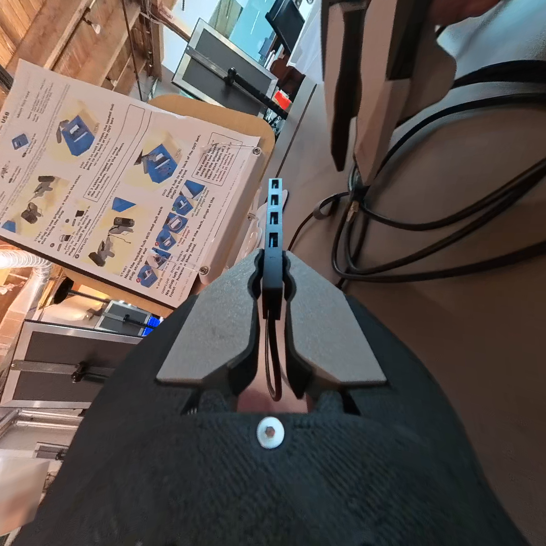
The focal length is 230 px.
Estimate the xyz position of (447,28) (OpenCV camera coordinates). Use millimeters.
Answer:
(166, -232, 218)

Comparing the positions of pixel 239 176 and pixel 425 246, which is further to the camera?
pixel 239 176

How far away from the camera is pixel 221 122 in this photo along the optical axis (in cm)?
37.0

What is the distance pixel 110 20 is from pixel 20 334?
6.347 m

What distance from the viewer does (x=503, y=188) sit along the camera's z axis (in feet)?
0.361

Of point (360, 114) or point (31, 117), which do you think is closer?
point (360, 114)

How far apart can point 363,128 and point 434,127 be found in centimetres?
8.6

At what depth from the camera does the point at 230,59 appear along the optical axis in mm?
792

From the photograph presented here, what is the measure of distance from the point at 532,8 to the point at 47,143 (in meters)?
0.588

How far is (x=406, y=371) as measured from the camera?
6.6 cm

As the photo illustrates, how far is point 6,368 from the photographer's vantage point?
426.8 centimetres

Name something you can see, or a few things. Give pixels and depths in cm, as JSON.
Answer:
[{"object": "stand", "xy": [118, 177], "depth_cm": 35.6}, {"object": "slim black USB hub", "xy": [274, 212], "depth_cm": 15.4}]

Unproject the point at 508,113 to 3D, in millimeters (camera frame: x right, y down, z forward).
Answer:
(142, -96, 138)

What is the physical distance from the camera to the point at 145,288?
317mm

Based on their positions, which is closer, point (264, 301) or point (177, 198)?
point (264, 301)

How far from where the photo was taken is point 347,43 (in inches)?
5.73

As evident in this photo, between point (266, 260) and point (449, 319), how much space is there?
0.102 meters

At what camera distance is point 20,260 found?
328.4 cm
